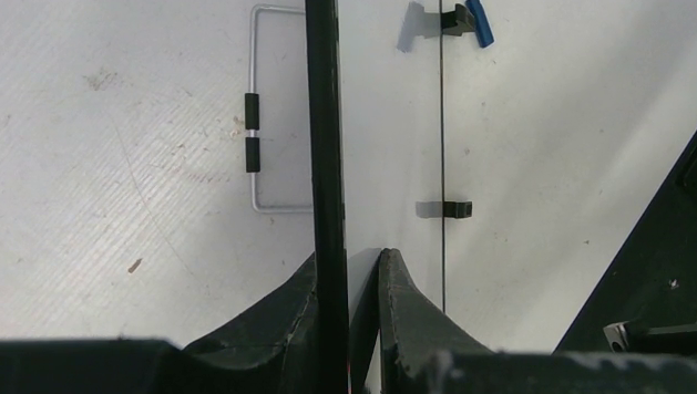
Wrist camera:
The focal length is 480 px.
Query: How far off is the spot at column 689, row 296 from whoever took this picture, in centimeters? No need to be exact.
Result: roughly 48cm
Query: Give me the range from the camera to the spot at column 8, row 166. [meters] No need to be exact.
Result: roughly 0.32m
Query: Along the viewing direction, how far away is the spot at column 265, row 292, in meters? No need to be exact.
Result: roughly 0.37m
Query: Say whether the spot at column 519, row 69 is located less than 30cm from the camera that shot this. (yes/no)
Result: no
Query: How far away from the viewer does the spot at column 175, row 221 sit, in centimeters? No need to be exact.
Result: roughly 35cm
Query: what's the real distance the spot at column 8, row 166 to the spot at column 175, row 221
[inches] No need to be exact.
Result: roughly 4in
